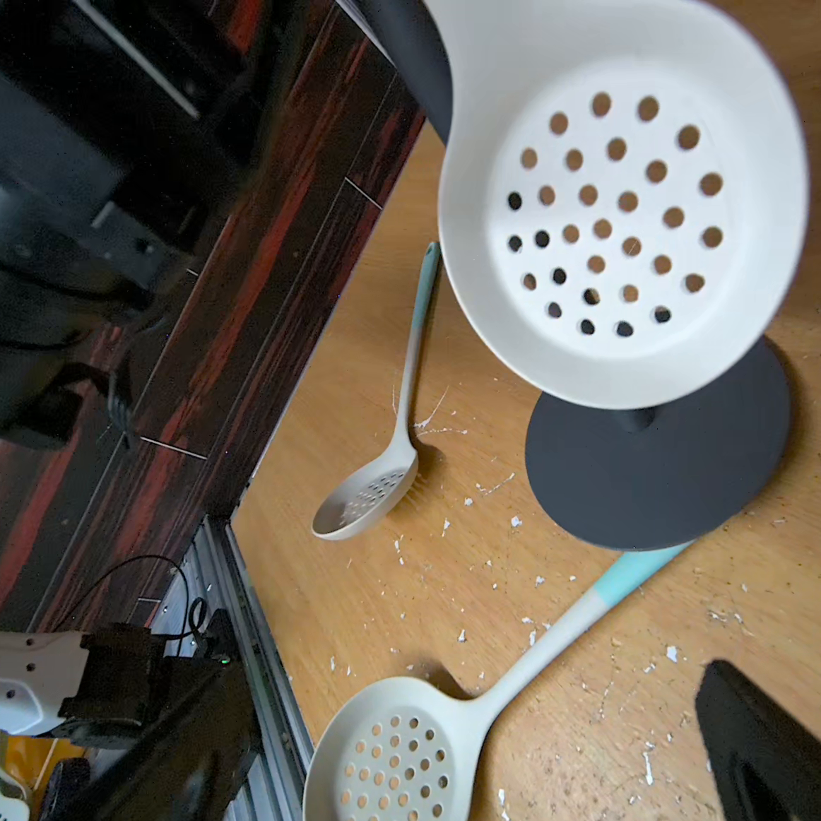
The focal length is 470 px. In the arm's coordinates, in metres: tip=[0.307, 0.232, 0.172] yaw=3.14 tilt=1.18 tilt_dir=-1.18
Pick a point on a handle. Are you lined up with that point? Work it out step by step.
Handle: pixel (416, 340)
Going straight down, the gripper lands at: (733, 717)
Gap right in the image ≈ -0.205 m
Gap up in the image ≈ 0.304 m
Image right, in the arm's axes = (cos(yaw), sin(yaw)) = (cos(3.14), sin(3.14)) = (-1.000, 0.002)
Image up, in the arm's axes = (-sin(yaw), cos(yaw)) = (-0.002, -1.000)
Move = gap right × image right + gap up × image up = -0.205 × (-1.000, 0.002) + 0.304 × (-0.002, -1.000) = (0.204, -0.304) m
New position = tip + move = (0.307, 0.232) + (0.204, -0.304) = (0.511, -0.072) m
Length of the move = √(0.204² + (-0.304)²) = 0.366 m
Lined up (within 0.02 m)? 0.366 ≥ 0.02, so no
